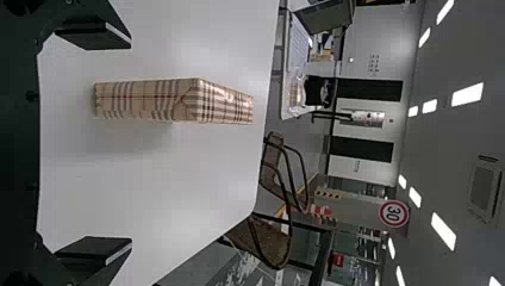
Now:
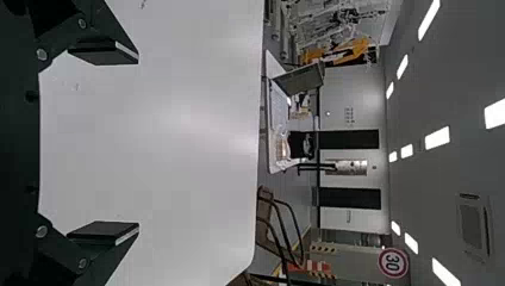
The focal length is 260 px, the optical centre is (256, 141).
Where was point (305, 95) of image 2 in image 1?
[329, 36]
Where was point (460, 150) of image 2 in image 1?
[489, 111]
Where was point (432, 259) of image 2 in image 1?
[433, 213]
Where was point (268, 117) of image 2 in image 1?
[285, 57]
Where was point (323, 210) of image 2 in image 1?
[332, 158]
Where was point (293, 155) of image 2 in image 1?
[308, 101]
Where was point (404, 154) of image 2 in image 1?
[426, 109]
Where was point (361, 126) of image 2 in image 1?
[385, 76]
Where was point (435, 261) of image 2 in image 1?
[435, 215]
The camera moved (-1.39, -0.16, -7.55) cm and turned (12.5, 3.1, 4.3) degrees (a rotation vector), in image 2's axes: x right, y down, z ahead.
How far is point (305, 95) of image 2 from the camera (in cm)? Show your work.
Match in image 1: (329, 36)
Lens distortion: small
Corrected for the turn = (329, 36) rotated by (-12.5, -3.1, -4.3) degrees = (305, 94)
Disparity in y = 94 - 95 = -1 px, too small to triangulate
Depth ≈ 201.9 cm
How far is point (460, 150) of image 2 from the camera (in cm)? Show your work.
Match in image 1: (489, 111)
Lens distortion: small
Corrected for the turn = (489, 111) rotated by (-12.5, -3.1, -4.3) degrees = (462, 152)
Disparity in x = 462 - 460 = 2 px, too small to triangulate
Depth ≈ 386.4 cm
